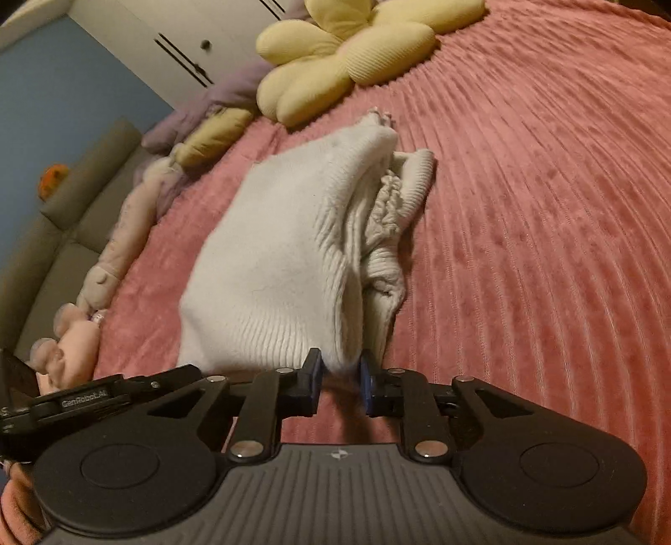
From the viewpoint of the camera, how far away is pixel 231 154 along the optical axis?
0.72 m

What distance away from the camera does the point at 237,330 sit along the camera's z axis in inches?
6.55

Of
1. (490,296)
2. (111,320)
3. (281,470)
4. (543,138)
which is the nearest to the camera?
(281,470)

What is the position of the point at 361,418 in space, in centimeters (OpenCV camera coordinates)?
(1.1, 7.0, 15.2)

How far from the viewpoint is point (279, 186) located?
0.925 ft

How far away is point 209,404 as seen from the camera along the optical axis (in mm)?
71

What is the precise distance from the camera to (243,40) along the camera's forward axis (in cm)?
160.9

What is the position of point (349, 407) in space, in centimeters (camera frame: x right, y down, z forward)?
(0.5, 6.7, 16.0)

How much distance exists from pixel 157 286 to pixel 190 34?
2189 millimetres

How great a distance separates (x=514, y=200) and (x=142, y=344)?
0.53 m

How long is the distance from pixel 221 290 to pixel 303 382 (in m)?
0.14

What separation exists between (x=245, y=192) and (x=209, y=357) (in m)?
0.22

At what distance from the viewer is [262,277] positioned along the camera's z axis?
181 mm

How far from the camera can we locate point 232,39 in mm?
1596

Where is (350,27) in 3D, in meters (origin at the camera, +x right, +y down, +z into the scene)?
(0.024, -0.584, 0.535)

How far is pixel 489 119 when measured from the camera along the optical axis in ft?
0.70

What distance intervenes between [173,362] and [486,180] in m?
0.36

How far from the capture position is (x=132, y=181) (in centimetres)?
145.7

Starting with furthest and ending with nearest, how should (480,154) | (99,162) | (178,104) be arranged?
(178,104), (99,162), (480,154)

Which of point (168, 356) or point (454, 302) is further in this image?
point (168, 356)

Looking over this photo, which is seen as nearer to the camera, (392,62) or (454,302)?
(454,302)

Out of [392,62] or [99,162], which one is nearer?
[392,62]

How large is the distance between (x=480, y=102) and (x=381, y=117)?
104mm
